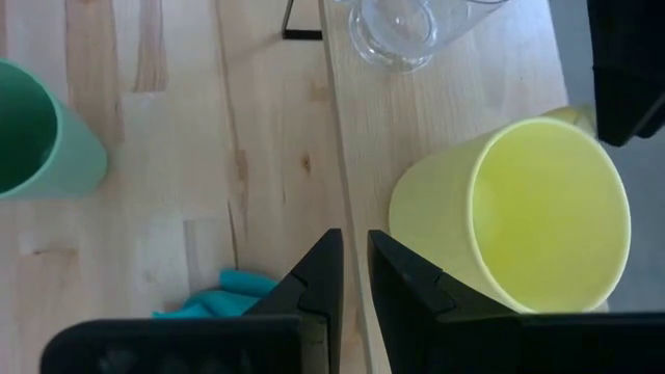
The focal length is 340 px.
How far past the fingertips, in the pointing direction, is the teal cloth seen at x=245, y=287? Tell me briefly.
6.2 inches or so.

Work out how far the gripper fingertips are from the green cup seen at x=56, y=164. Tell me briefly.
Roughly 7.9 inches.

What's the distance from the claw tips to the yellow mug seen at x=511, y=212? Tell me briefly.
approx 4.9 inches

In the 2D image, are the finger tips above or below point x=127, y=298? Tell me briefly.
The finger tips appear above point x=127, y=298 in the 2D image.

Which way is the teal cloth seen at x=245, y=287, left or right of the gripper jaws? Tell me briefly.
I'm going with left.

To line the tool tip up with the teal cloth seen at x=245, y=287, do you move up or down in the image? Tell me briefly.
It's down.

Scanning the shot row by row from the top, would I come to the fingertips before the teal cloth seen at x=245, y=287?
Yes.

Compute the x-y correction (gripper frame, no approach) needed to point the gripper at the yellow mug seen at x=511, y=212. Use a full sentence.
The gripper should go 3.6 inches to the right and 1.0 inches down.

